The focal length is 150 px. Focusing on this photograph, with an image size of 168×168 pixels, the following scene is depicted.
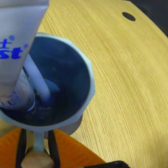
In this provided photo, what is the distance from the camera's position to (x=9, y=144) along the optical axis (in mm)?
98

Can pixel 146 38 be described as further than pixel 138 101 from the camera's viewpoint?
Yes

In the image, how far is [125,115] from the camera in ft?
0.990

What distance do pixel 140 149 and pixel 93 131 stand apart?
0.477 ft

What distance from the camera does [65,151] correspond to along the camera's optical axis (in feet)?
0.332

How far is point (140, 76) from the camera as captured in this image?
1.217 ft

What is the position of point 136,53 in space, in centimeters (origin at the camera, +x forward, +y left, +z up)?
(40.9, -15.9, 9.3)

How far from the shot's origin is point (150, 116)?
333 mm

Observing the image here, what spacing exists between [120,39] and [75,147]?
14.62 inches

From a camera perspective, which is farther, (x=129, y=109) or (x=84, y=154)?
(x=129, y=109)

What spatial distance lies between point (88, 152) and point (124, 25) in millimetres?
470

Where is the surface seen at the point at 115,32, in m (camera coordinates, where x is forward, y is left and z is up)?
(0.409, -0.101, 0.164)

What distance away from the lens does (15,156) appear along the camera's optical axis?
8.4 cm

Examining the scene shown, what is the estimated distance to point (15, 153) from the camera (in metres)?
0.088

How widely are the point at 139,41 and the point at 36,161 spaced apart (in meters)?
0.480

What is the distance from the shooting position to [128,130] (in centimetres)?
29.1

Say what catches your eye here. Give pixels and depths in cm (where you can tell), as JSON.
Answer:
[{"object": "wooden knob", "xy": [37, 165], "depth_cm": 8.6}, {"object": "pale blue cup", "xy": [61, 83]}, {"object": "light wooden desktop", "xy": [144, 83], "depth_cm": 36.8}]
